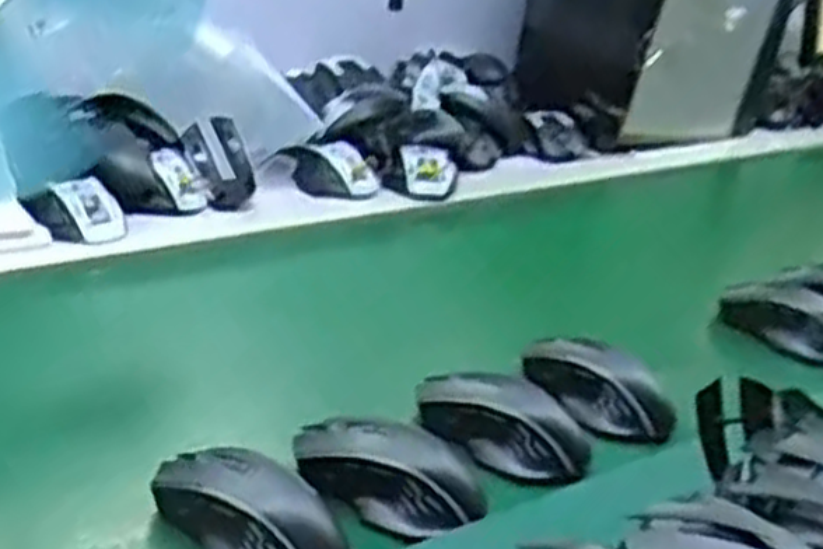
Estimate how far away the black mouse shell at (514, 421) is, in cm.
72.6
